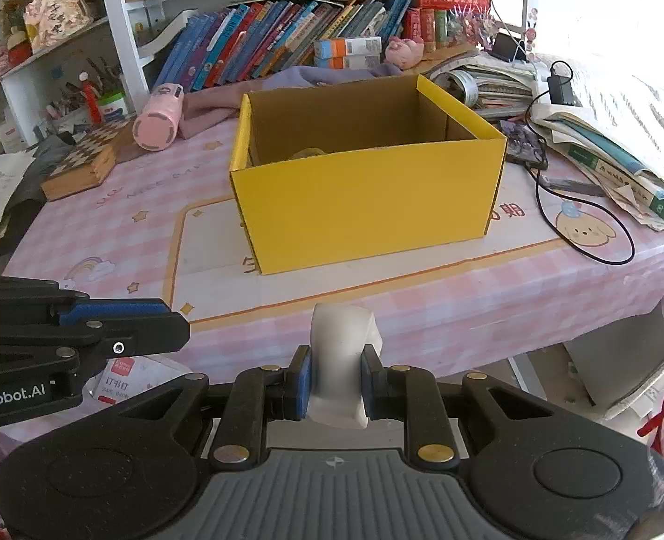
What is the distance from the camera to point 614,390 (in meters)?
0.753

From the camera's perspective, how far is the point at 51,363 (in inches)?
3.00

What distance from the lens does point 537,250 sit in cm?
33.4

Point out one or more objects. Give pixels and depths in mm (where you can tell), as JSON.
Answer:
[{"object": "pink tablecloth", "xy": [112, 221], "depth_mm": 438}, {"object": "pink bottle", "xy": [158, 118], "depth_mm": 533}, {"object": "bench", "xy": [391, 314], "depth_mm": 297}, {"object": "white packet", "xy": [342, 361], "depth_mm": 133}, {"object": "chessboard case", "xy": [84, 162], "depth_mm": 501}, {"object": "looping black cable", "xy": [582, 235]}]

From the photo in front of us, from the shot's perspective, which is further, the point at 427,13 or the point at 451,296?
the point at 427,13

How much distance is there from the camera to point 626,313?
1.366 feet

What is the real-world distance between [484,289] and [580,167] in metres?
0.350

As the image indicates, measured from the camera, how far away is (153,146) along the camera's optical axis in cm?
56.9

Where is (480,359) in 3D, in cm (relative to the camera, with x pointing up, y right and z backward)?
(-11.0, 18.1, -38.8)

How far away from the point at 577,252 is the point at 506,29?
0.709m

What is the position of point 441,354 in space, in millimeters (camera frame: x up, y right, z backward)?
(-92, 119, -358)

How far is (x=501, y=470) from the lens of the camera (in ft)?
0.157

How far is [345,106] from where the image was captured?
16.92 inches

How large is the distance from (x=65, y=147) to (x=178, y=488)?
0.860 m

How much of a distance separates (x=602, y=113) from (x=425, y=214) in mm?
944

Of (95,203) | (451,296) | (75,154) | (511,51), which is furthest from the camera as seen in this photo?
(511,51)

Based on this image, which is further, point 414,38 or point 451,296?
point 414,38

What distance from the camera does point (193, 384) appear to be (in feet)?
0.278
